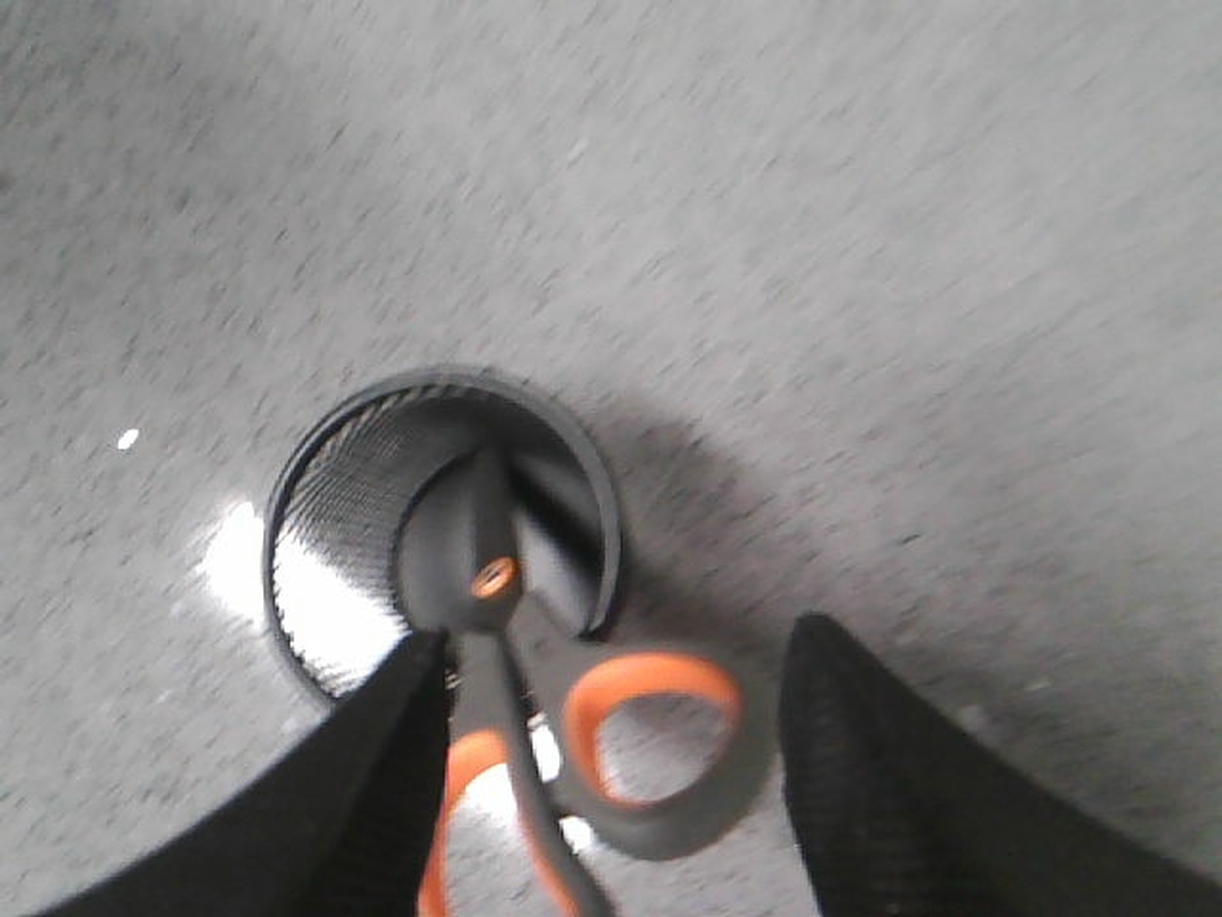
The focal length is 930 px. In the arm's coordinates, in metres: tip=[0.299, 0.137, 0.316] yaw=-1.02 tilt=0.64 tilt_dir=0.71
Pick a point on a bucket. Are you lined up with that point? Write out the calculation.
Bucket: at (308, 480)
Going straight down, the gripper lands at: (660, 693)
Offset right in the image: about -0.090 m
Offset up in the image: about 0.055 m
Image right, in the arm's axes = (cos(yaw), sin(yaw)) = (cos(-1.02), sin(-1.02)) = (0.523, -0.852)
Image up, in the arm's axes = (-sin(yaw), cos(yaw)) = (0.852, 0.523)
Move = offset right * image right + offset up * image up = -0.090 * (0.523, -0.852) + 0.055 * (0.852, 0.523) = (0.000, 0.105) m
New position = tip + move = (0.299, 0.137) + (0.000, 0.105) = (0.299, 0.242) m
Length of the move = sqrt(0.000^2 + 0.105^2) = 0.105 m
Lined up (within 0.02 m)? 0.105 >= 0.02, so no
